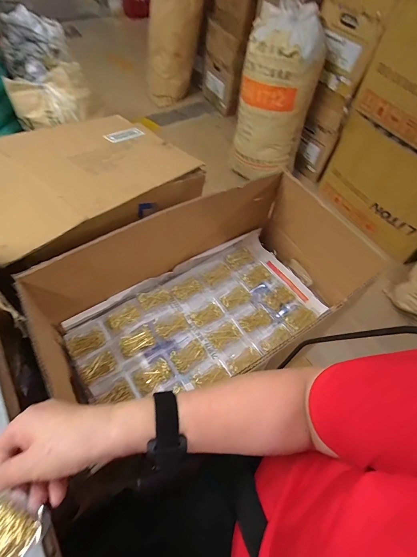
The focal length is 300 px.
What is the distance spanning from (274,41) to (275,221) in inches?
41.48

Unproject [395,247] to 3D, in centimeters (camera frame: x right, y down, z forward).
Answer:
(99.7, -16.3, 160.3)

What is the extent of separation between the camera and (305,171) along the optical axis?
77.97 inches

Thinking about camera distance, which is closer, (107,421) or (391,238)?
(107,421)

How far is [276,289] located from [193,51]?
2.440 metres

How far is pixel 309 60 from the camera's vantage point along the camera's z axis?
1.373m

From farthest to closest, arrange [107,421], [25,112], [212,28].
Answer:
[212,28] > [25,112] > [107,421]

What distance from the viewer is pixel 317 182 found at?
6.413ft

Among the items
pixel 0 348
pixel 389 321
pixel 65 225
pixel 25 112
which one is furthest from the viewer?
pixel 389 321

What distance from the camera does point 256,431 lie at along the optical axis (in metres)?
0.293

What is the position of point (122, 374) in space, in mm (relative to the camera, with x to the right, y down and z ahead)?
(-177, 197, 619)

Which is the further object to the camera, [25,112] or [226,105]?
[226,105]

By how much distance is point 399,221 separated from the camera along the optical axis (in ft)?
4.908

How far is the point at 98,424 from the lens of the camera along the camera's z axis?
0.845 feet

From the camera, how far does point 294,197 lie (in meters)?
0.718

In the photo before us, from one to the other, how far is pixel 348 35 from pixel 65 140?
4.799 feet

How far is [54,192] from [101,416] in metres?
0.506

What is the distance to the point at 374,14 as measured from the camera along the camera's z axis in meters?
1.280

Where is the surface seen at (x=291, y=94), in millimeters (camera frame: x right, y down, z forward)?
(405, -899, 1475)

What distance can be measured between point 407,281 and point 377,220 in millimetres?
378

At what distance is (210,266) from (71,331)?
36.4 centimetres

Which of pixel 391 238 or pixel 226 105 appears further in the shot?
pixel 226 105

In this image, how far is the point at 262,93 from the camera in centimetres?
149.5
